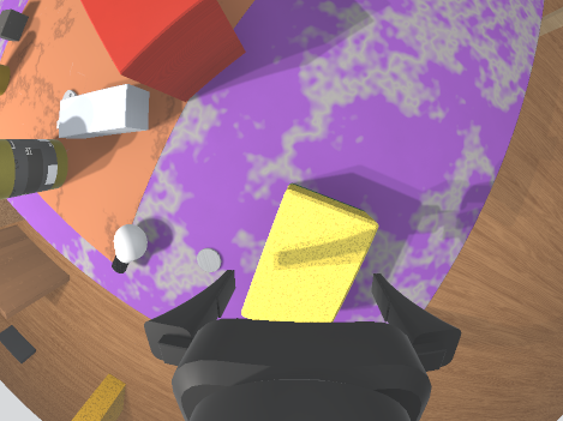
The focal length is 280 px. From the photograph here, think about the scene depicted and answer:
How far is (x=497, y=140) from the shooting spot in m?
0.18

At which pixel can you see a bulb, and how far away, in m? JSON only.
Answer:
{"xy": [127, 246], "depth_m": 0.191}

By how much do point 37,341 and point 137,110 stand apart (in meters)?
2.76

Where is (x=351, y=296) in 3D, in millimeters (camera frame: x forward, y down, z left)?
(214, 71, -56)

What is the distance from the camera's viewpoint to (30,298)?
1.02m

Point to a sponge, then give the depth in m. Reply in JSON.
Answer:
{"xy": [309, 258], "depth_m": 0.167}

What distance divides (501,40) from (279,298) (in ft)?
0.95

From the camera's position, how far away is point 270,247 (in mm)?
167

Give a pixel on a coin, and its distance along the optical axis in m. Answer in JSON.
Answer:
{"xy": [209, 259], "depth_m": 0.215}

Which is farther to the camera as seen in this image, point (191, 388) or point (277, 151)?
point (277, 151)

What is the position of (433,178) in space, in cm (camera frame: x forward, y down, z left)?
(19.0, -2.4, -11.7)

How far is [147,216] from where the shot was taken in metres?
0.21

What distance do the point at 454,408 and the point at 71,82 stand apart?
2440 millimetres

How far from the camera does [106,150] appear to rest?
0.676ft

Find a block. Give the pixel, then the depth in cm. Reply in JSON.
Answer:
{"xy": [105, 113], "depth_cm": 16.7}

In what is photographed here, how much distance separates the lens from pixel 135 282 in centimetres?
22.9

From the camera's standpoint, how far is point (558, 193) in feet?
3.39

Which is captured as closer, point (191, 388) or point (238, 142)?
point (191, 388)

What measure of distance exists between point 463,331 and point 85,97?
70.00 inches

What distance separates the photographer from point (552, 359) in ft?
4.16

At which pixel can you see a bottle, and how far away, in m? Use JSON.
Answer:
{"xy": [13, 168], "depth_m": 0.146}
